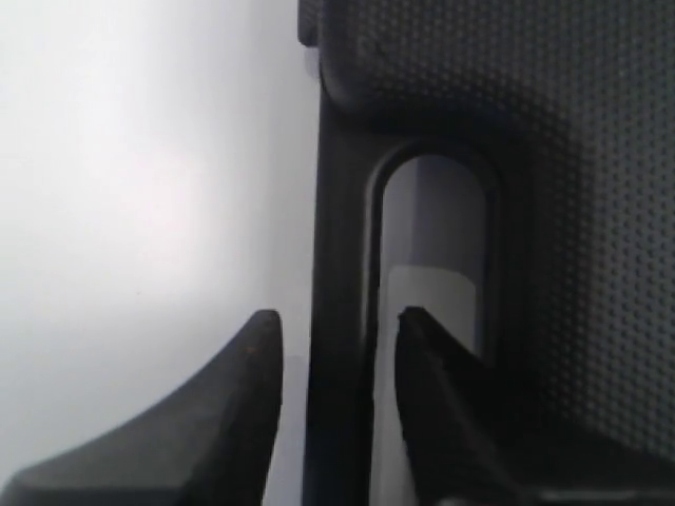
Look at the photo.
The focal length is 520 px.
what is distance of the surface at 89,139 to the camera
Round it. Approximately 16 centimeters
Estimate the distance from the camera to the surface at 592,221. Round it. Approximately 8 centimeters
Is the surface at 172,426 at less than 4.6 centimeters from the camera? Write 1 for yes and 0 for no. 0
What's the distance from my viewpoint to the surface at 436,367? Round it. Approximately 9 centimeters
